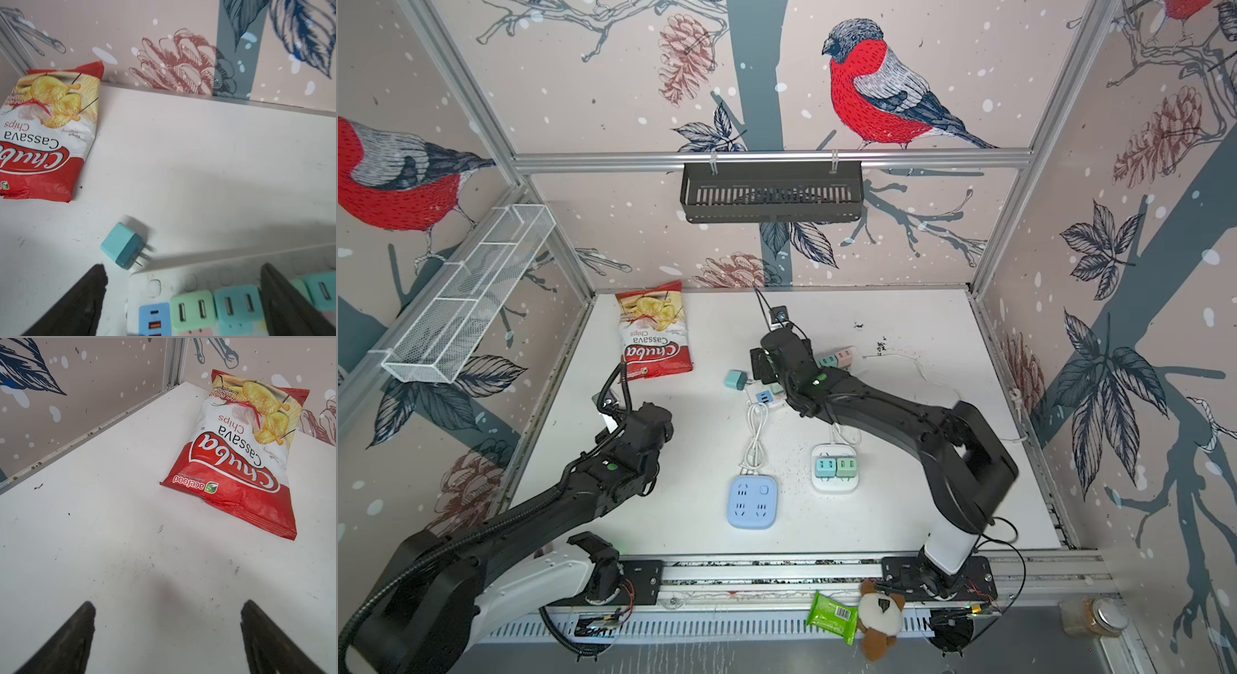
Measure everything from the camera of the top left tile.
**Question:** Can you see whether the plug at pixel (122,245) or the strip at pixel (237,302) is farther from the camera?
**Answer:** The more distant is the plug.

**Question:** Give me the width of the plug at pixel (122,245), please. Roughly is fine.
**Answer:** 0.05 m wide.

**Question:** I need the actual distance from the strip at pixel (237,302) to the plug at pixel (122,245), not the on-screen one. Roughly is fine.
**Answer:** Best guess: 0.15 m.

